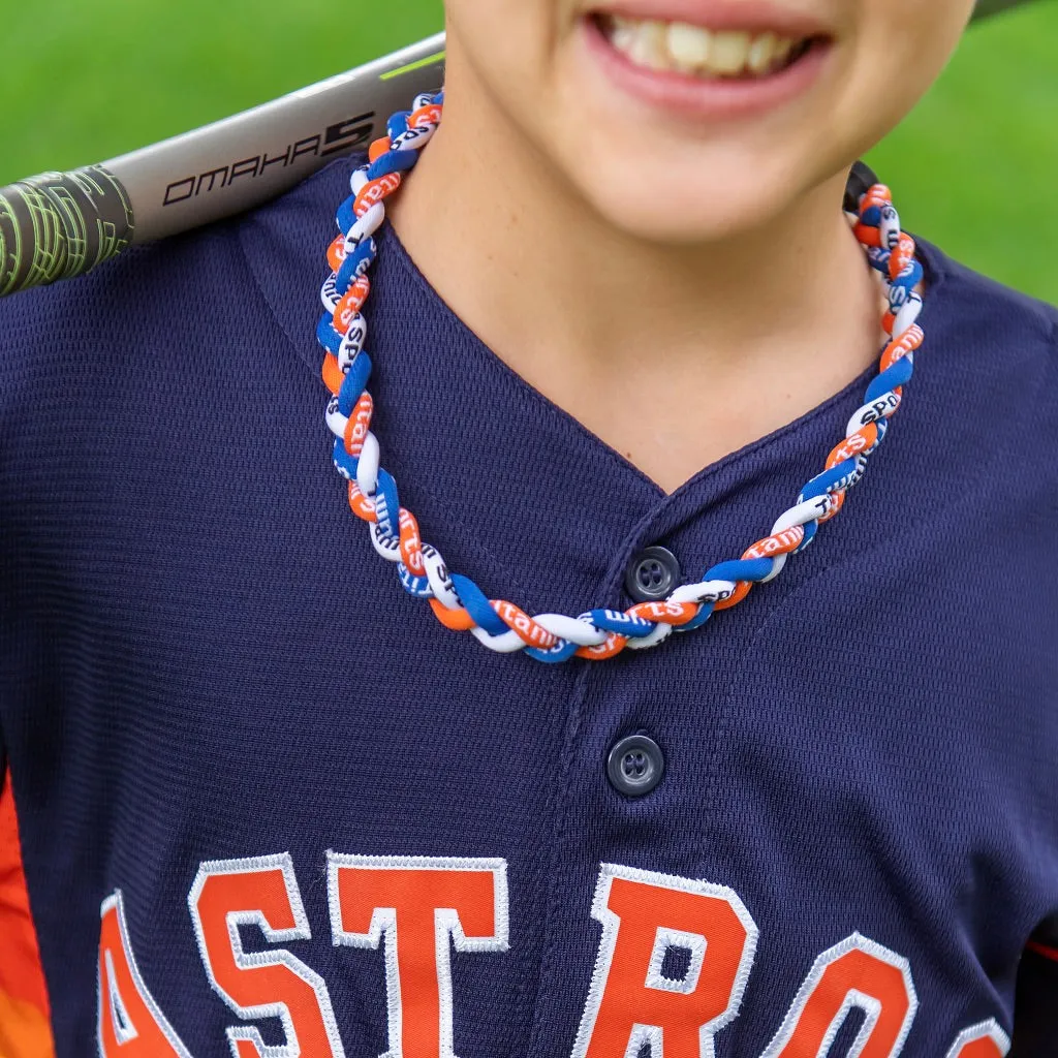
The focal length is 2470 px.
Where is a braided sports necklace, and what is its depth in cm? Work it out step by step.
Location: (591, 624)
Opposite edges: (334, 400), (863, 472)
Size in the image = √((863 − 334)² + (472 − 400)²) = 534 px
True size ≈ 12.5 cm
Distance from the camera = focal length × true size / size in the image = 2470 × 12.5 / 534 = 57.8 cm
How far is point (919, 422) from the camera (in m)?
0.617
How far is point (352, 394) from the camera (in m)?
0.577
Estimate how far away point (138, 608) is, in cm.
58.2
